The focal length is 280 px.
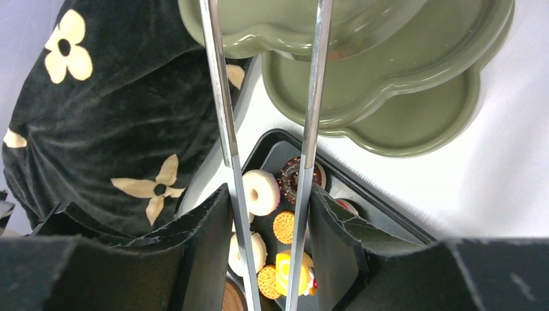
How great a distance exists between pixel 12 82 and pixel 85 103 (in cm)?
24.6

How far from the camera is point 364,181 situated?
0.371 metres

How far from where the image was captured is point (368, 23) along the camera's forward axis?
13.7 centimetres

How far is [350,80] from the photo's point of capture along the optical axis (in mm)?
247

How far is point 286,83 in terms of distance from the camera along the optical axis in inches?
10.83

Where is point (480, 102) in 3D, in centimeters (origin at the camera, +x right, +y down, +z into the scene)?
(23.2, -6.0, 31.0)

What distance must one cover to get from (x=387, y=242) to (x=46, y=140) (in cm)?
51.3

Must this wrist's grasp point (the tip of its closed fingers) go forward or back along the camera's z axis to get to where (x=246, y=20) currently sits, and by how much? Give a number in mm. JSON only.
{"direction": "forward", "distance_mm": 33}

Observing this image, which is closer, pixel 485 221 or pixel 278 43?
pixel 278 43

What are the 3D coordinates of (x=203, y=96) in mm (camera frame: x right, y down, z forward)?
(-108, -93, 436)

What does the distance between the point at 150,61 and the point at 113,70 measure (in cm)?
5.3

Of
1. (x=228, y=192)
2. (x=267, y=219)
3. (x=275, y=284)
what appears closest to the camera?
(x=228, y=192)

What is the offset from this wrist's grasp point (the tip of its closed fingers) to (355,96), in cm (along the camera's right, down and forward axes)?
(7.6, -7.1, 10.0)

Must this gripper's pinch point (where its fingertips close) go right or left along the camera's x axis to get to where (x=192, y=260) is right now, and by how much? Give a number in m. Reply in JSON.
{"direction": "left", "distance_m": 0.017}

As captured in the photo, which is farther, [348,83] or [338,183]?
[338,183]

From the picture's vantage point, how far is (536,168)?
0.919ft

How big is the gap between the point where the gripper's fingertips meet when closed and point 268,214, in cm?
30.7

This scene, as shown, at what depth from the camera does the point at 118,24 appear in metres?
0.370

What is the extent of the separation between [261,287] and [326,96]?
0.314 metres

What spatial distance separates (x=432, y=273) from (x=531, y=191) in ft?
1.126

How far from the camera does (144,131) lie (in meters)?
0.419

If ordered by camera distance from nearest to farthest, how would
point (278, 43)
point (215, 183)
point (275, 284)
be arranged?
point (278, 43), point (275, 284), point (215, 183)

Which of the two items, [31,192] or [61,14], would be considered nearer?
[61,14]

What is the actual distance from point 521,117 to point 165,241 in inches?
14.41

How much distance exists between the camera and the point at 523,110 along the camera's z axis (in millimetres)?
290

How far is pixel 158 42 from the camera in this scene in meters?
0.373

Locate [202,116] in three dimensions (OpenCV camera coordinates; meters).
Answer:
(-0.114, -0.065, 0.453)
